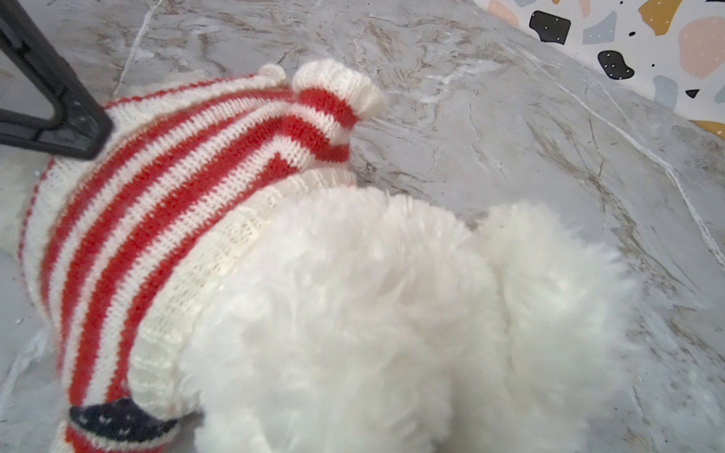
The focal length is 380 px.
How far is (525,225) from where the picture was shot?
0.10 metres

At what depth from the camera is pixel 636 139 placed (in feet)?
1.35

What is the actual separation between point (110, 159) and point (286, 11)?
0.39 meters

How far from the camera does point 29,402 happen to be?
0.19 meters

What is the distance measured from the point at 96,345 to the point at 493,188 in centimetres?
29.7

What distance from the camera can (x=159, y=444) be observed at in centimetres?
14.2

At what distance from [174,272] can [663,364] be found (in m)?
0.30

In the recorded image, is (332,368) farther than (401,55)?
No

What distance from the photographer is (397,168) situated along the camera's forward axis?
1.076 ft

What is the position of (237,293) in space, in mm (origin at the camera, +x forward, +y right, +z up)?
(100, -33, -16)

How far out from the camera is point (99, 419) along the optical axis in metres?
0.13

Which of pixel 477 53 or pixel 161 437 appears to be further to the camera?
pixel 477 53

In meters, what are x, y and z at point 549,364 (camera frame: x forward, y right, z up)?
(0.086, 0.041, -0.028)

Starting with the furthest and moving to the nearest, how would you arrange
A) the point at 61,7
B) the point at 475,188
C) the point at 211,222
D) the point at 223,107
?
the point at 61,7, the point at 475,188, the point at 223,107, the point at 211,222

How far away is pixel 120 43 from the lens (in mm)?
367

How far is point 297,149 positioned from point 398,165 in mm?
205

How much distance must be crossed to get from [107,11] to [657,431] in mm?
575

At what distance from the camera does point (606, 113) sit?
0.43m

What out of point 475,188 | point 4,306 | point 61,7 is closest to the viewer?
point 4,306

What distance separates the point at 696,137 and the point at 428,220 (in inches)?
19.62

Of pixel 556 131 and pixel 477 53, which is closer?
pixel 556 131

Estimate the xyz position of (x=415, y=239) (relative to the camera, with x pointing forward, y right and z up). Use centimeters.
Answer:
(9.4, 1.3, -0.3)

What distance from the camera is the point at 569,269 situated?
3.46 inches
